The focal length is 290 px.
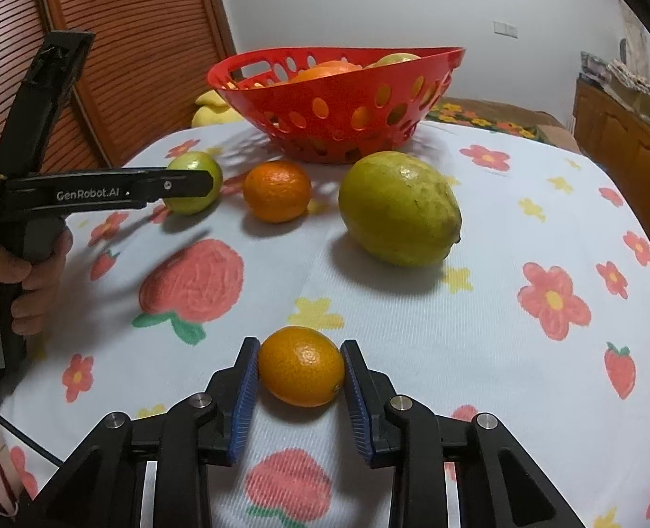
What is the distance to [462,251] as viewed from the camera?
16.6 centimetres

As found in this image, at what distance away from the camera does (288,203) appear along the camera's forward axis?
7.16 inches

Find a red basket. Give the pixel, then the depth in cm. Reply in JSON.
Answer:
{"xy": [340, 113], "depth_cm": 17.8}

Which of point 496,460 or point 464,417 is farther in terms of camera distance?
point 464,417

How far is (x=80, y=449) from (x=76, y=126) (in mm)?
894

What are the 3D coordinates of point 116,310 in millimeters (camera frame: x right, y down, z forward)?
(-142, 32, 162)

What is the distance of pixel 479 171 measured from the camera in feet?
0.746

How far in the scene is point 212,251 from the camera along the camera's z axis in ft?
0.624

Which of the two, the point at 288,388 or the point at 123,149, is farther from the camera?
the point at 123,149

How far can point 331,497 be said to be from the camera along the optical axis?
0.285 ft

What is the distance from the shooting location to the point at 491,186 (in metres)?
0.211

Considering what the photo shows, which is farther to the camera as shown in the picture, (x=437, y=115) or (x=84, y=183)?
(x=437, y=115)

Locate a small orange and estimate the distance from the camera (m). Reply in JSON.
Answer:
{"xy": [301, 367], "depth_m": 0.099}

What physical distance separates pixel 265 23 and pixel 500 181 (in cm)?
216.8

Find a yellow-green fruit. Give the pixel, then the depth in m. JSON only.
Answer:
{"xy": [400, 208], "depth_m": 0.130}

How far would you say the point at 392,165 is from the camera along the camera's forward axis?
0.134 metres

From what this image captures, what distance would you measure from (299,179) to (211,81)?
13.4 cm

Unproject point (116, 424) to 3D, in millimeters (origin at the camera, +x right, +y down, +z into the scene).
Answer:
(-56, 44, 56)

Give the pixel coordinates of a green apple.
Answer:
[191,163]

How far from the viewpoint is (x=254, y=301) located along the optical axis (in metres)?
0.158

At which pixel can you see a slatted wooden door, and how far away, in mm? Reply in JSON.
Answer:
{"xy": [118, 52], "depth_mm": 526}

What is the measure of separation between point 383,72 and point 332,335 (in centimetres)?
15.3
